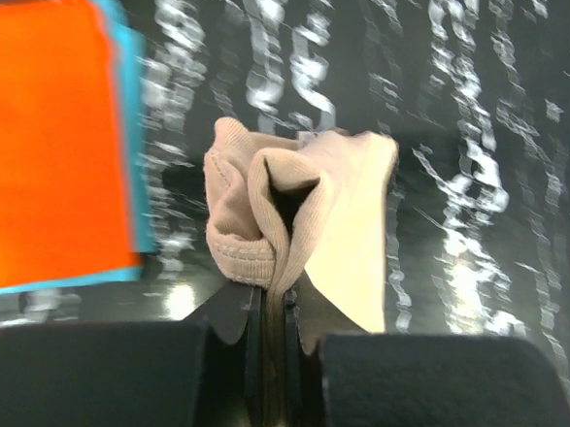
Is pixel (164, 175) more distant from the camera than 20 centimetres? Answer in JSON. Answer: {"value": true}
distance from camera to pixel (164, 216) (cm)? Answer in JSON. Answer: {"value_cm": 30.8}
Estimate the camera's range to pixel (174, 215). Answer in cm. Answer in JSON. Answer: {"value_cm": 30.9}
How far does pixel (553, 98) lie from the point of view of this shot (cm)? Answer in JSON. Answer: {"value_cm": 34.2}
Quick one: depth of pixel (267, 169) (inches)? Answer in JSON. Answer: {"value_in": 4.2}
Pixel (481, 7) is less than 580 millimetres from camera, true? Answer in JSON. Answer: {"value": true}
